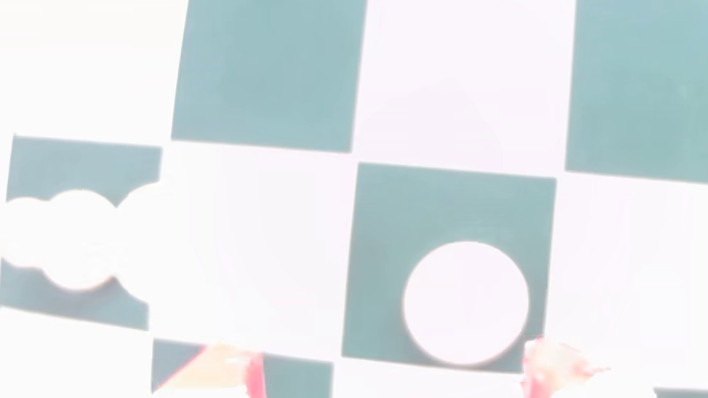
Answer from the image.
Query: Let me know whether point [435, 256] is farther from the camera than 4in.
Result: Yes.
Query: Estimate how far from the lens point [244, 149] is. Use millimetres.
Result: Approximately 171mm.
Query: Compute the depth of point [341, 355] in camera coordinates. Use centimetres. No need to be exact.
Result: Approximately 17cm.
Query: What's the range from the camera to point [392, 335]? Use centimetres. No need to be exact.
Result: Approximately 16cm.
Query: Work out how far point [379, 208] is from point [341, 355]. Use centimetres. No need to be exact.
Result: Approximately 3cm.
